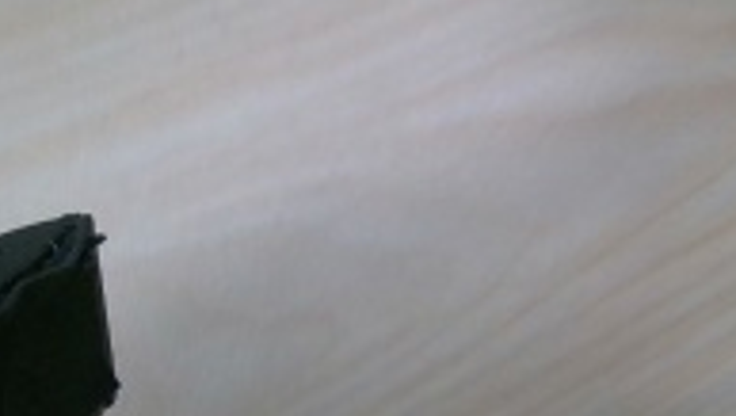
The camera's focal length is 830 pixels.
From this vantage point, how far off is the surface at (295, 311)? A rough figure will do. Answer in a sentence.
It's roughly 151mm from the lens.
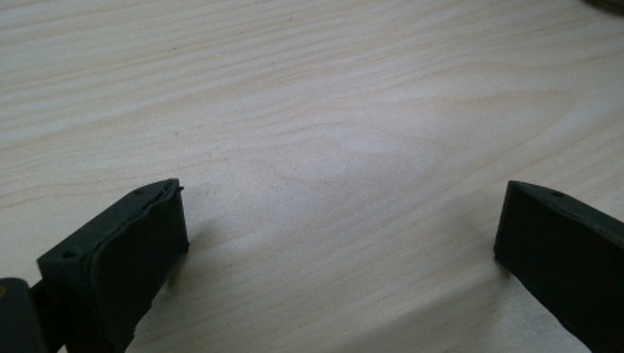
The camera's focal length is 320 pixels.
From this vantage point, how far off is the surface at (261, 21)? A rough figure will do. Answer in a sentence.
It's roughly 142mm from the lens.
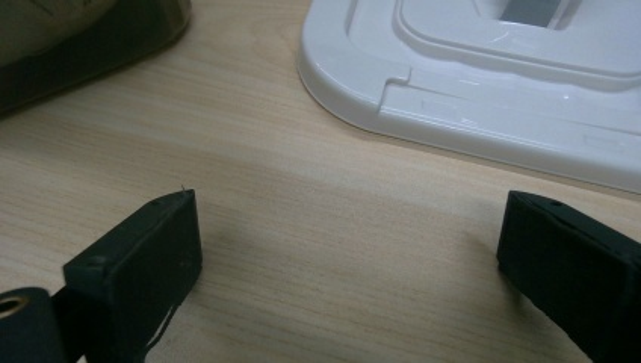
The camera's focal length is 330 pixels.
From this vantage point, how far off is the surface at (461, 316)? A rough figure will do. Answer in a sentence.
It's roughly 91mm from the lens.
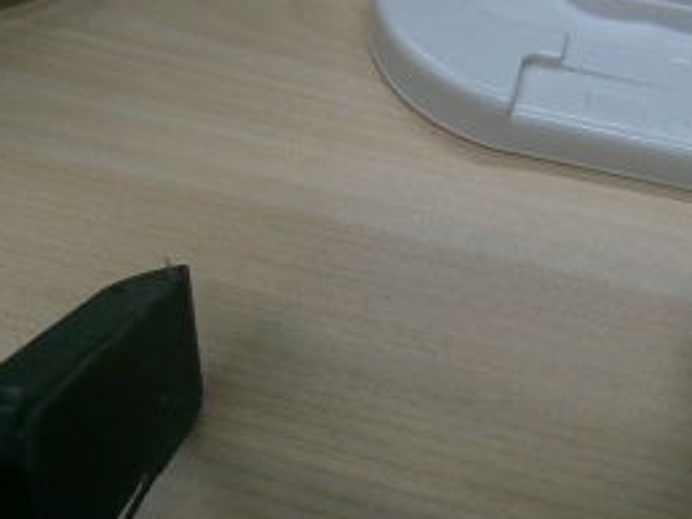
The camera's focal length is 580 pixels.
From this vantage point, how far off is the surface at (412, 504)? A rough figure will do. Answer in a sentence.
It's roughly 90mm from the lens.
